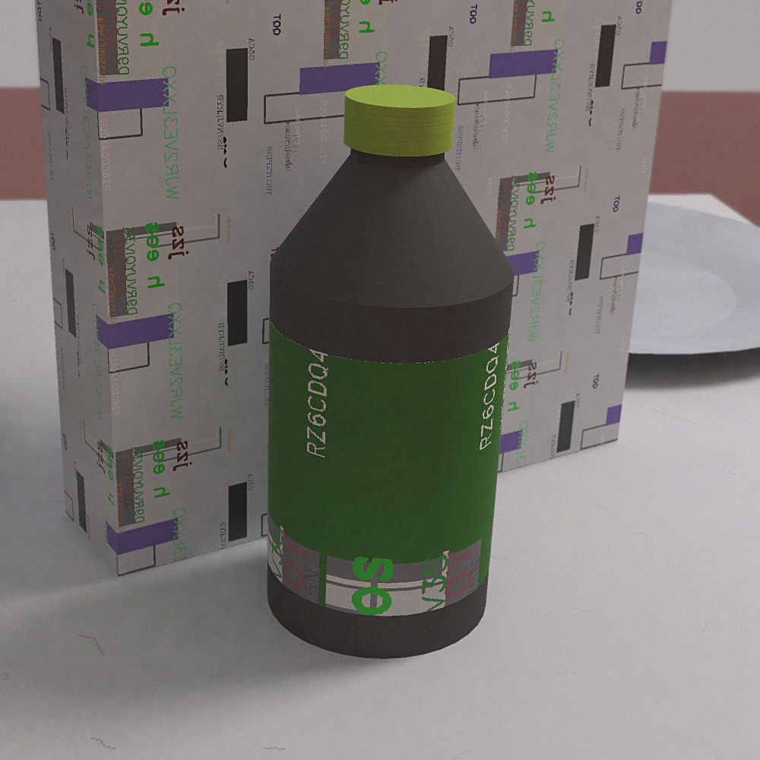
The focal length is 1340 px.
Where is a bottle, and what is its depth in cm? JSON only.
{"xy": [386, 392], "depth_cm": 35.9}
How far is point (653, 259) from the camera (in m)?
0.741
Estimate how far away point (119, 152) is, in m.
0.375
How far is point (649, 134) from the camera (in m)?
0.483
